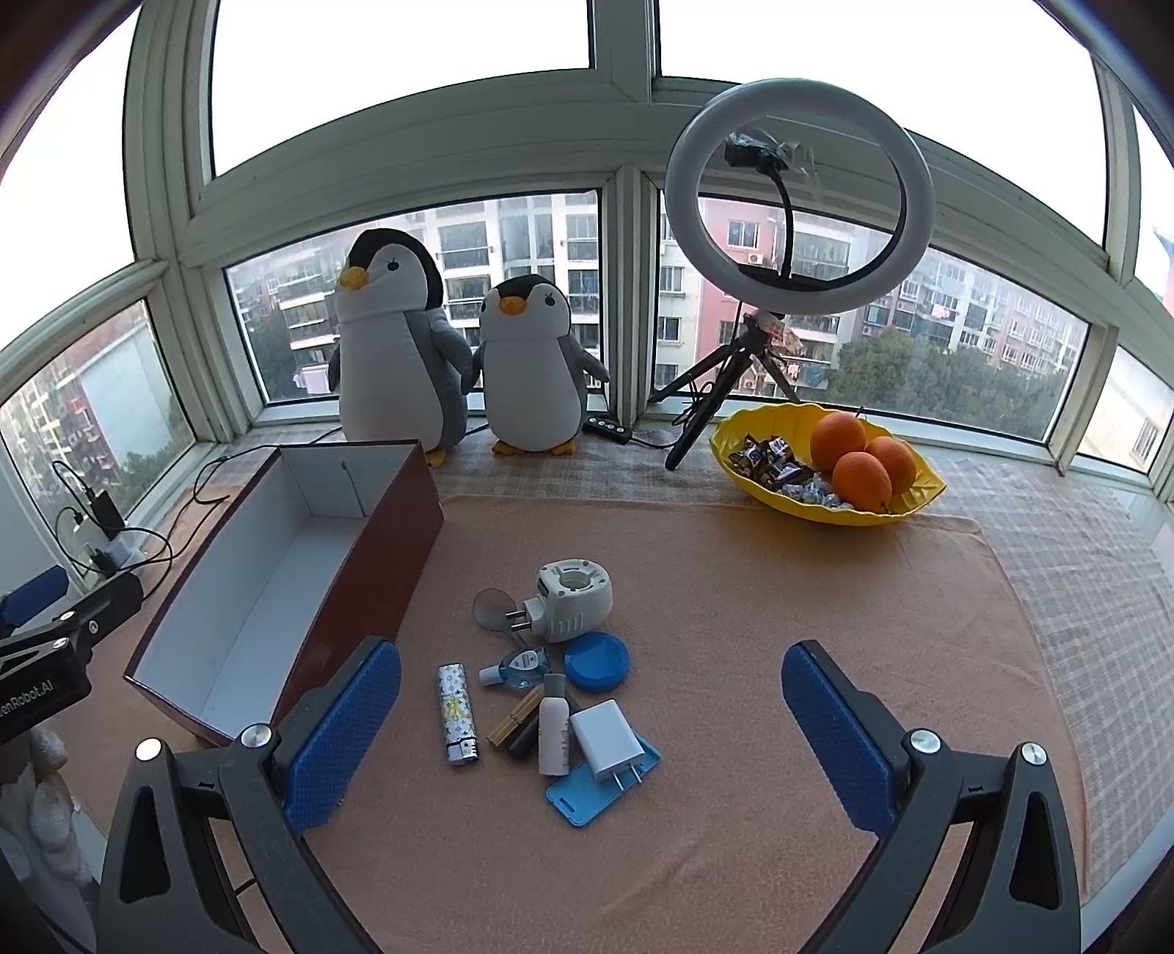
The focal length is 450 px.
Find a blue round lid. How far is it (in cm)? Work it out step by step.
Location: (599, 660)
Edge pixels: (563, 662), (629, 662)
Apparent size = 629 - 563 = 66 px
Actual size ≈ 5.1 cm
Depth = focal length × actual size / apparent size = 450 × 5.1 / 66 = 34.8 cm
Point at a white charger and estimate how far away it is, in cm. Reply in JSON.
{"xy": [604, 742], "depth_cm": 26.9}
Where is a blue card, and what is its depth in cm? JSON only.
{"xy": [569, 795], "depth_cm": 26.0}
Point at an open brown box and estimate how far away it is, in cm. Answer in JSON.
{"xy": [366, 579], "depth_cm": 31.5}
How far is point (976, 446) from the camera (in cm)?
56.5
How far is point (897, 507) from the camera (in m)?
0.44
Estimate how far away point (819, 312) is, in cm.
39.5
